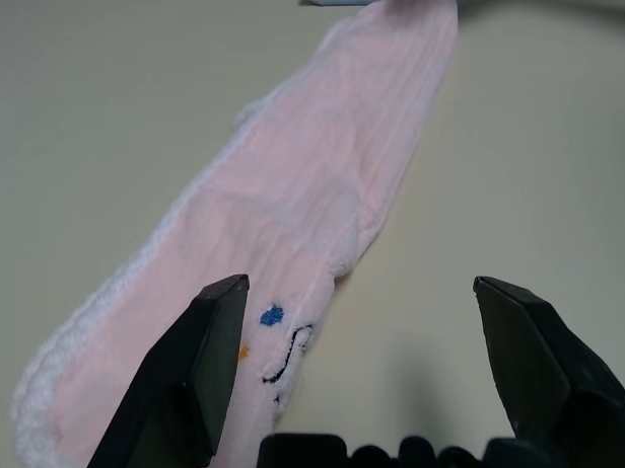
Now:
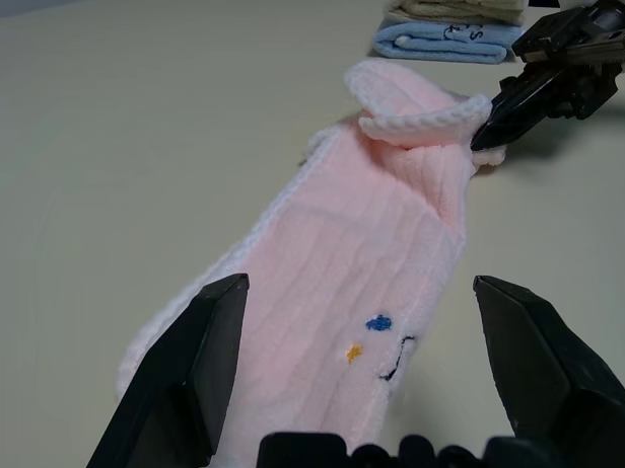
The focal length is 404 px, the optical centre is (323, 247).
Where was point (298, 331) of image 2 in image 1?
hidden
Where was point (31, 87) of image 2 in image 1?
out of view
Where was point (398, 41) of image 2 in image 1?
out of view
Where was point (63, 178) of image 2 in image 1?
out of view
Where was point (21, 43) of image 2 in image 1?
out of view
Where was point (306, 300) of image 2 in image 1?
hidden
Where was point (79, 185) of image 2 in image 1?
out of view
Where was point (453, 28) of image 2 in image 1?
out of view
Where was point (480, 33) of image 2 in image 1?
out of view
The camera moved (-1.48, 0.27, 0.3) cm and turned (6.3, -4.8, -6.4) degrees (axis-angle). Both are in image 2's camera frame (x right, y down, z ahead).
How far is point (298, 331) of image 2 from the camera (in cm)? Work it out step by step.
In image 1: hidden, so can't triangulate
Estimated depth ~ 18.0 cm
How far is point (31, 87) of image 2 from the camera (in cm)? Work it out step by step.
In image 1: out of view, so can't triangulate
Estimated depth ~ 47.8 cm
